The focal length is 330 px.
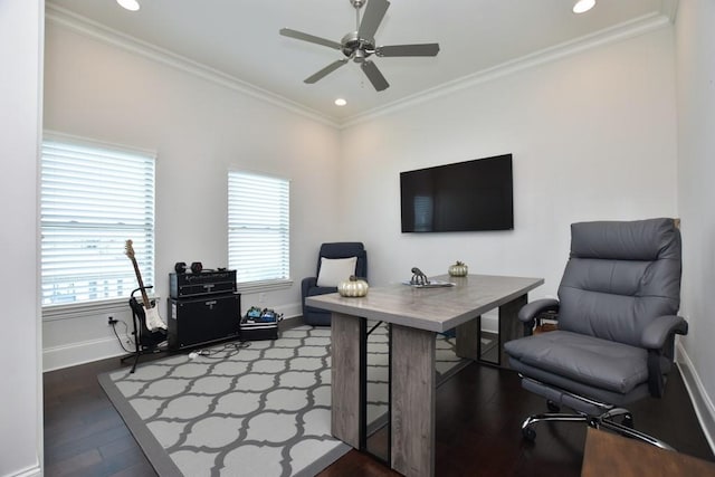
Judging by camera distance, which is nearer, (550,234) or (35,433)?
(35,433)

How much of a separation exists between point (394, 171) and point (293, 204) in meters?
1.54

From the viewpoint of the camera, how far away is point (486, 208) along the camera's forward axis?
3797 mm

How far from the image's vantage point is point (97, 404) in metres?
2.19

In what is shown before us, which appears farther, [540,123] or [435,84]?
[435,84]

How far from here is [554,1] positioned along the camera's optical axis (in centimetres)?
267

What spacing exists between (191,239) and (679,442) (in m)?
4.17

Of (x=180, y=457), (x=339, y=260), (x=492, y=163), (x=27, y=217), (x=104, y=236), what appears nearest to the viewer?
(x=27, y=217)

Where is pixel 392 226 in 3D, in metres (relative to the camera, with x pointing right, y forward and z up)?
(0.51, 4.72, 0.18)

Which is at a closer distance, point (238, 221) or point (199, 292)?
point (199, 292)

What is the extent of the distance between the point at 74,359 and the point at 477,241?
165 inches

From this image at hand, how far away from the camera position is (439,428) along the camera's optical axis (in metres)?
1.91

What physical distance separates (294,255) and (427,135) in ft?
8.13

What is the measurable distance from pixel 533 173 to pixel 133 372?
4.24m

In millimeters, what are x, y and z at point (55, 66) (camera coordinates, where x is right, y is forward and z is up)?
(-2560, 2766, 1458)

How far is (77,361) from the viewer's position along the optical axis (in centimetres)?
288

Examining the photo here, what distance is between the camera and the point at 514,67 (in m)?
3.63

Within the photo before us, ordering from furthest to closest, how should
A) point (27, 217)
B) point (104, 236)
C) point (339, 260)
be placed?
1. point (339, 260)
2. point (104, 236)
3. point (27, 217)

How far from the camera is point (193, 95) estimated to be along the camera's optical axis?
3680mm

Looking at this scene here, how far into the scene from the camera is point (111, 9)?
2.77 meters

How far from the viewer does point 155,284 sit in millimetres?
3332

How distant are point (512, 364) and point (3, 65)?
2692 mm

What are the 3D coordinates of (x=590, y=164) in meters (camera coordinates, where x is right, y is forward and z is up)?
(2.27, 3.18, 0.72)
